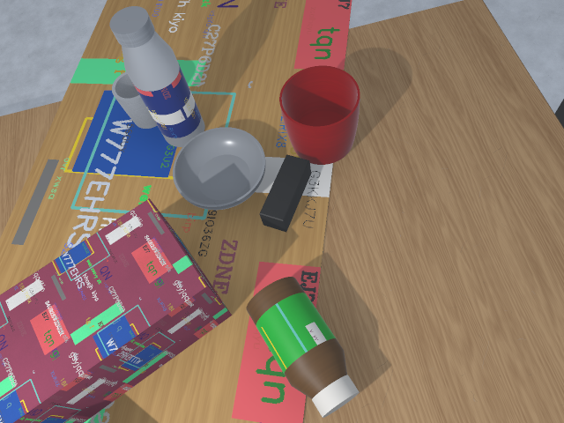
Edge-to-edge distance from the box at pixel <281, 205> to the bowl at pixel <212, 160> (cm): 1.2 centimeters
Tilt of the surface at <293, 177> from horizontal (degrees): 0 deg
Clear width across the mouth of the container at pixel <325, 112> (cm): 6.3 centimeters
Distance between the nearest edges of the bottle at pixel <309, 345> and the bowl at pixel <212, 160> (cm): 8.6 centimeters
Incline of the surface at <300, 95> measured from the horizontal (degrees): 87 deg
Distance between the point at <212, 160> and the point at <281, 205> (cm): 9.5 centimeters
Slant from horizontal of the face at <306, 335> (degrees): 12 deg
